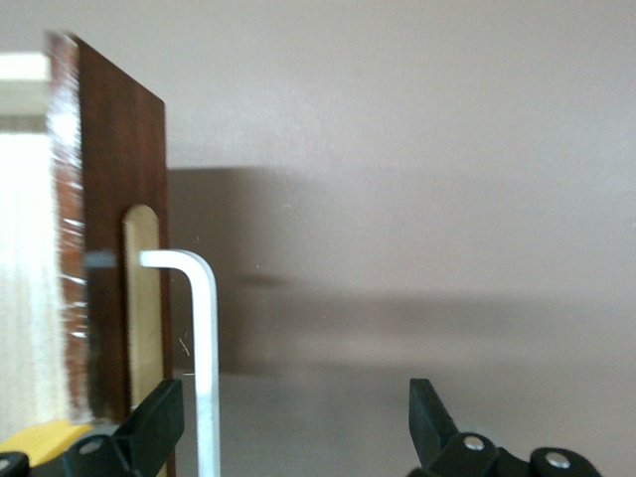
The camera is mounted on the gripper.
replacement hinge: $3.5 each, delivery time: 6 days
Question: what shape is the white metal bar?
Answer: it sticks out sideways and then bends down into a long straight section, like an upside-down l.

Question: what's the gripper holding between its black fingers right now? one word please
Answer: nothing

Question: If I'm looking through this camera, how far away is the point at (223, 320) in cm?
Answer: 32.6 cm

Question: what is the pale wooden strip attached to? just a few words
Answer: the dark brown wooden panel

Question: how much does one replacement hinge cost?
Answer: one replacement hinge costs $3.5.

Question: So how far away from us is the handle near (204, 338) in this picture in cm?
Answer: 16.6 cm

